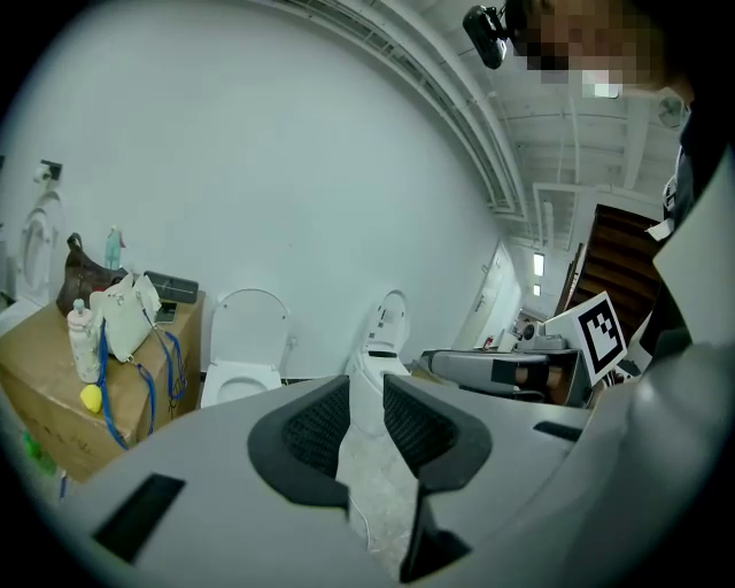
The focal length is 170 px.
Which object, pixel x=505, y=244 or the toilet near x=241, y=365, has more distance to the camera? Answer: Pixel x=505, y=244.
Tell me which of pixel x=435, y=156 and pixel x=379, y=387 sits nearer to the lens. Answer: Pixel x=379, y=387.
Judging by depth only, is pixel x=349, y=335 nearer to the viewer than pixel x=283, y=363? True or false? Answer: False.
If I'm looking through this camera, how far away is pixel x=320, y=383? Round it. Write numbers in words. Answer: Ten centimetres.
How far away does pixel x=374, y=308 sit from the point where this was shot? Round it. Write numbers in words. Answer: One hundred thirty-one centimetres.
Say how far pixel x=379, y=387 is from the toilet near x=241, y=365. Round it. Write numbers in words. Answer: Eighty centimetres.
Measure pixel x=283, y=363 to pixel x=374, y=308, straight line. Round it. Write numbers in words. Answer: Eighty centimetres.
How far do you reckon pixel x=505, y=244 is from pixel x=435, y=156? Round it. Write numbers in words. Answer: Two hundred forty centimetres.
